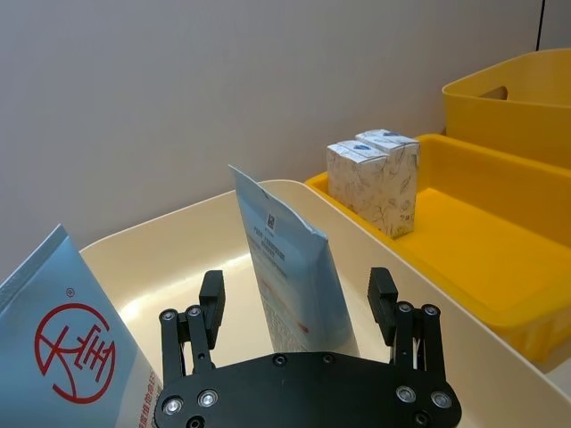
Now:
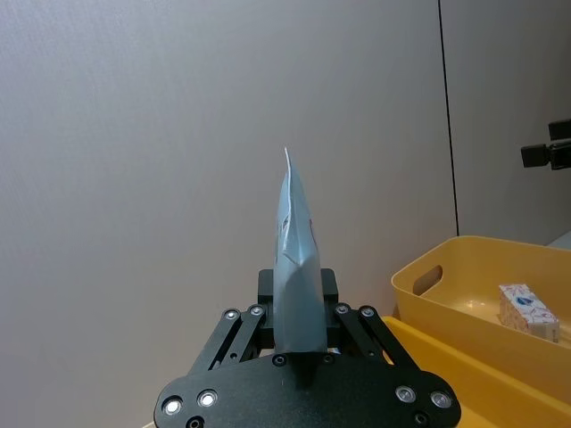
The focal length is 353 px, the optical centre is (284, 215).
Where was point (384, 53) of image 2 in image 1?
out of view
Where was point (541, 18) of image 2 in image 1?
out of view
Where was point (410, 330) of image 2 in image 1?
[458, 143]
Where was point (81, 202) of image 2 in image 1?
out of view
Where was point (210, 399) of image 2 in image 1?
on the gripper
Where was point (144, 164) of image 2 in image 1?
out of view
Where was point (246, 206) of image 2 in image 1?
out of view
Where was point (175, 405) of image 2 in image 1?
on the gripper
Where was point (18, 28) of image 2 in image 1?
out of view
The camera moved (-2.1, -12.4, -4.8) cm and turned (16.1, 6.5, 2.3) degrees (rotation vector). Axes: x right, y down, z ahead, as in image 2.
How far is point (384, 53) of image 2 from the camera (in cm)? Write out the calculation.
In image 1: out of view, so can't triangulate
Estimated depth ≈ 45.3 cm
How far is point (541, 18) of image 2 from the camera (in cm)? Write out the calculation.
In image 1: out of view, so can't triangulate
Estimated depth ≈ 60.3 cm
